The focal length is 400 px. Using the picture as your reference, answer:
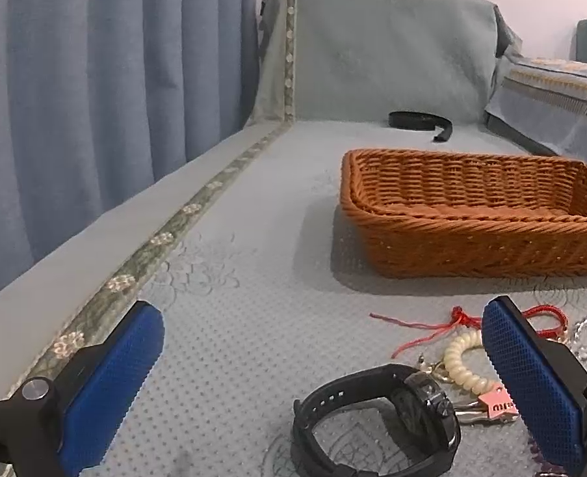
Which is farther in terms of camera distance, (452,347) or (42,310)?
(42,310)

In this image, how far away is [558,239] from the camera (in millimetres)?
251

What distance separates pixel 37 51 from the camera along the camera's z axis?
15.95 inches

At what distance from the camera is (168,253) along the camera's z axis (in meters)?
0.36

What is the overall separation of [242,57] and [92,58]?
753 mm

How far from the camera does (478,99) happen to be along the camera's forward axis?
1099 millimetres

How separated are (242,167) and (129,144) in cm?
22.9

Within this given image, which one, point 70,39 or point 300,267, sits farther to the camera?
point 70,39

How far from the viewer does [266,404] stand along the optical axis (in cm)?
19.8

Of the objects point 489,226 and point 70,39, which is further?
point 70,39

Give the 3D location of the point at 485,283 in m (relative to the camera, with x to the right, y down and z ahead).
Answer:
(0.149, 0.038, 0.287)

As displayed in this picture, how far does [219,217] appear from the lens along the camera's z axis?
0.43m

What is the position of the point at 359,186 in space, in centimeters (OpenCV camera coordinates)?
(5.9, -4.6, 35.3)

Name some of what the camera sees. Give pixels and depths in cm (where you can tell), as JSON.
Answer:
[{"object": "black watch", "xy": [379, 433], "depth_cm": 17.6}, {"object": "cream coil bracelet", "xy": [454, 358]}, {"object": "empty brown wicker basket", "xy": [493, 211]}]

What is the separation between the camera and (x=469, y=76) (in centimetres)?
109.3

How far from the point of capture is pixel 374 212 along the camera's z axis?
10.41 inches

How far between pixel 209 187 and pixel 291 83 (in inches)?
31.03

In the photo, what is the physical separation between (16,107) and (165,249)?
29.1 centimetres
